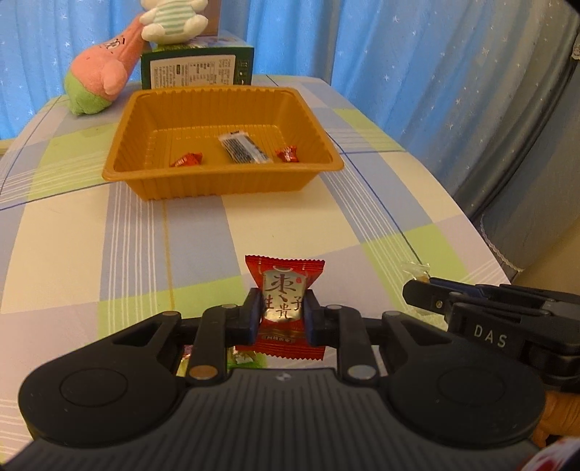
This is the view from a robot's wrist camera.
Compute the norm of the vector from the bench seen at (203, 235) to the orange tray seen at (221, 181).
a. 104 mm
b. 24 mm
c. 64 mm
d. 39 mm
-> c
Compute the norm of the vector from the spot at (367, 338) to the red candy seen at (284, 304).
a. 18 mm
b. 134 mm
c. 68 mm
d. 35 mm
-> c
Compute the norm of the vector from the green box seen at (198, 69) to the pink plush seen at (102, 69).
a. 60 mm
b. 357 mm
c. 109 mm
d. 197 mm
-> d
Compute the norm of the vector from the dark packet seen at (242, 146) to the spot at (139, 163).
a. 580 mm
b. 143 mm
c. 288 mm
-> b
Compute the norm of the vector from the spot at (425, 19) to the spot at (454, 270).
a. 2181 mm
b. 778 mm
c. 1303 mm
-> b
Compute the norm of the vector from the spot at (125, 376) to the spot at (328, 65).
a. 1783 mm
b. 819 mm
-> b
